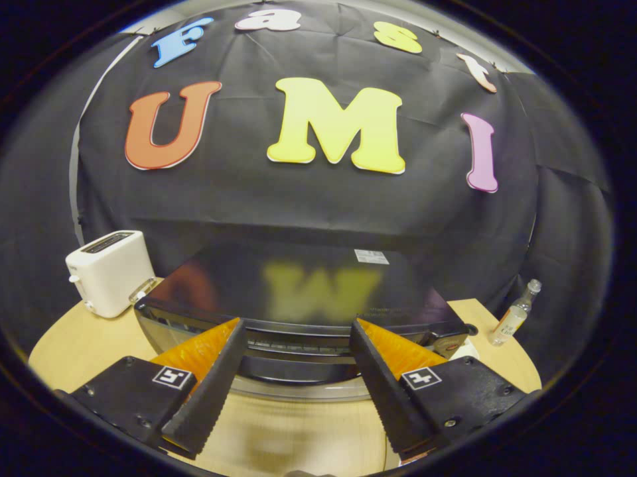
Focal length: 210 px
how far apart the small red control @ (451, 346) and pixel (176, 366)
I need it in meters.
They're about 0.224m apart.
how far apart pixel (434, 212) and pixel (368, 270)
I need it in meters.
They're about 0.392m apart.
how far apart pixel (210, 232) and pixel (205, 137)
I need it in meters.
They're about 0.288m apart.
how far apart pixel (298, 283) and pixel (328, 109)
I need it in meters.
They're about 0.491m apart.
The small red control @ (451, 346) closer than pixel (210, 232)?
Yes.
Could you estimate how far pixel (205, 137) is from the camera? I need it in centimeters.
42.6cm or so.
